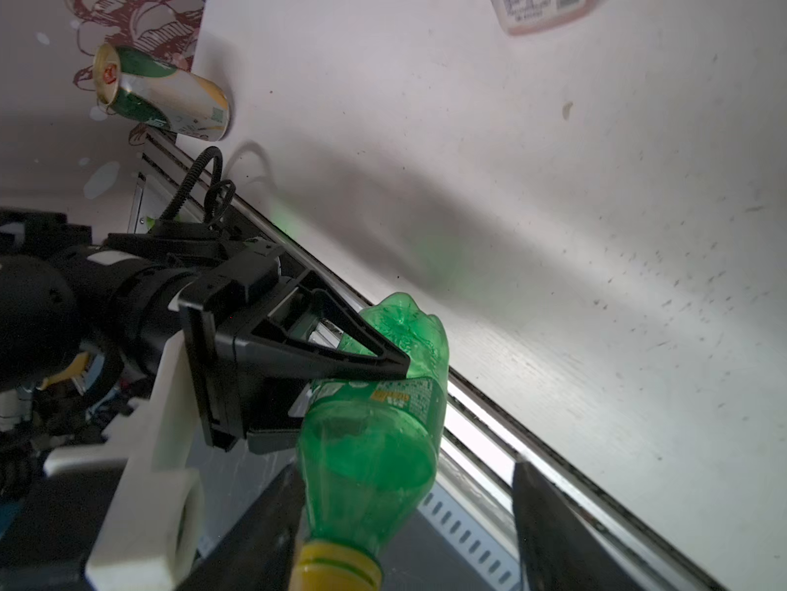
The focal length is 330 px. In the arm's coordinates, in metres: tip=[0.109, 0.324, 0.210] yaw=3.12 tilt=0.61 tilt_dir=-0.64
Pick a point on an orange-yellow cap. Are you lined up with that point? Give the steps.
Orange-yellow cap: pixel (335, 565)
Where the gripper would land, going straight down: (534, 330)
Offset right in the image ≈ -0.025 m
Offset up in the image ≈ -0.034 m
Image right, in the arm's axes = (cos(yaw), sin(yaw)) = (cos(3.12), sin(3.12)) = (-1.000, 0.022)
Image up, in the arm's axes = (-sin(yaw), cos(yaw)) = (-0.022, -1.000)
Move = offset right * image right + offset up * image up = -0.025 * (-1.000, 0.022) + (-0.034) * (-0.022, -1.000) = (0.026, 0.033) m
New position = tip + move = (0.109, 0.324) + (0.026, 0.033) = (0.135, 0.357) m
Length of the move = sqrt(0.026^2 + 0.033^2) = 0.042 m
Lined up (within 0.02 m)? 0.042 >= 0.02, so no
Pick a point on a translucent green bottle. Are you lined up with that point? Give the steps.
Translucent green bottle: pixel (374, 449)
Where the gripper would land, going straight down: (534, 330)
Offset right in the image ≈ -0.031 m
Offset up in the image ≈ -0.013 m
Image right, in the arm's axes = (cos(yaw), sin(yaw)) = (cos(3.12), sin(3.12)) = (-1.000, 0.022)
Image up, in the arm's axes = (-sin(yaw), cos(yaw)) = (-0.022, -1.000)
Move = offset right * image right + offset up * image up = -0.031 * (-1.000, 0.022) + (-0.013) * (-0.022, -1.000) = (0.031, 0.012) m
New position = tip + move = (0.109, 0.324) + (0.031, 0.012) = (0.140, 0.336) m
Length of the move = sqrt(0.031^2 + 0.012^2) = 0.033 m
Lined up (within 0.02 m)? 0.033 >= 0.02, so no
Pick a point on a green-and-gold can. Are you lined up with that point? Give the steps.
Green-and-gold can: pixel (164, 92)
Where the gripper would land, going straight down: (534, 330)
Offset right in the image ≈ -0.362 m
Offset up in the image ≈ 0.210 m
Image right, in the arm's axes = (cos(yaw), sin(yaw)) = (cos(3.12), sin(3.12)) = (-1.000, 0.022)
Image up, in the arm's axes = (-sin(yaw), cos(yaw)) = (-0.022, -1.000)
Move = offset right * image right + offset up * image up = -0.362 * (-1.000, 0.022) + 0.210 * (-0.022, -1.000) = (0.357, -0.218) m
New position = tip + move = (0.109, 0.324) + (0.357, -0.218) = (0.466, 0.106) m
Length of the move = sqrt(0.357^2 + (-0.218)^2) = 0.418 m
Lined up (within 0.02 m)? 0.418 >= 0.02, so no
